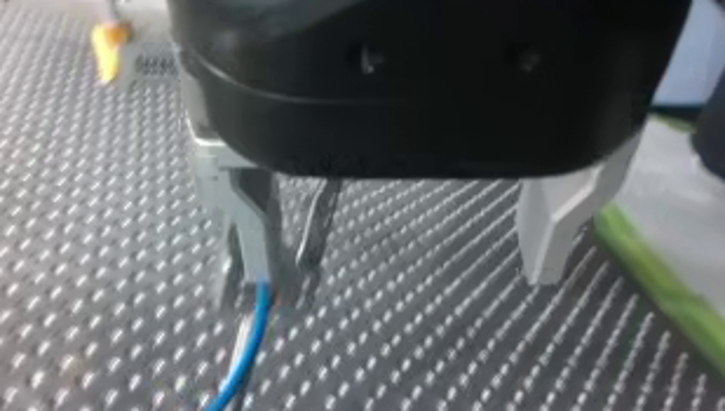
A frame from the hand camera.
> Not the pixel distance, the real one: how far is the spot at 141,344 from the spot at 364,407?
11.2 centimeters
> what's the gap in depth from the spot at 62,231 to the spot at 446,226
12.5 centimeters
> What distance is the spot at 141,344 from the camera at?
33.9 centimeters
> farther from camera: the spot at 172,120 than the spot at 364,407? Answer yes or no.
Yes
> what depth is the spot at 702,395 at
43.0 centimeters
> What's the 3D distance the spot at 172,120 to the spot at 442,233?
23.0 centimeters
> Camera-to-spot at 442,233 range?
51.9 centimeters
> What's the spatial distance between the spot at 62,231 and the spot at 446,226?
26.6 centimeters
